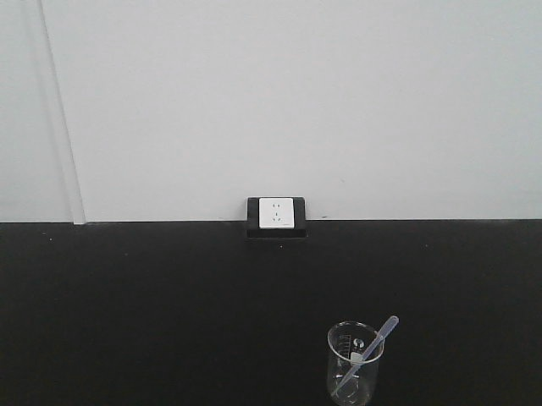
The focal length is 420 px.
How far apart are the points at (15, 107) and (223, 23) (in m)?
0.522
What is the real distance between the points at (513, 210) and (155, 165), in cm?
94.1
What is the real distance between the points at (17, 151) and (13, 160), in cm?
2.6
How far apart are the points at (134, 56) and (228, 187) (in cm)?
37.6
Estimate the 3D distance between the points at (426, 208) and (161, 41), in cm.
77.8
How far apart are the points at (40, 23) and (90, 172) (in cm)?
35.1
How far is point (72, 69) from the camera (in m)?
0.937
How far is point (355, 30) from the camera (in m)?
0.922
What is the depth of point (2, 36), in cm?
89.9
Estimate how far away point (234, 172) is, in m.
1.054
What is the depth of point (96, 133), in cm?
100.8
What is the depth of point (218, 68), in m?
0.940
